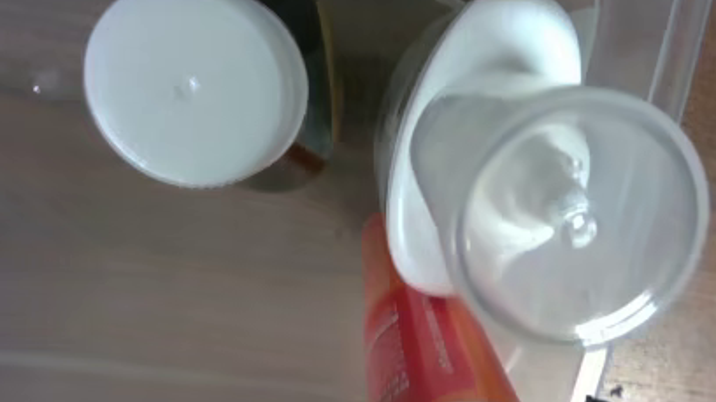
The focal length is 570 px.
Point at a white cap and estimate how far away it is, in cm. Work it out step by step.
Location: (193, 65)
Opposite edges: (85, 83), (306, 83)
Size in pixels = 306 - 85 = 221 px
True size ≈ 3.2 cm
Depth = focal length * true size / size in pixels = 570 * 3.2 / 221 = 8.3 cm
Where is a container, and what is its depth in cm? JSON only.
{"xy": [123, 315], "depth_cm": 20.9}
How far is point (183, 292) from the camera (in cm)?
20.9
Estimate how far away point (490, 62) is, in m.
0.10
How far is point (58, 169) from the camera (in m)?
0.19
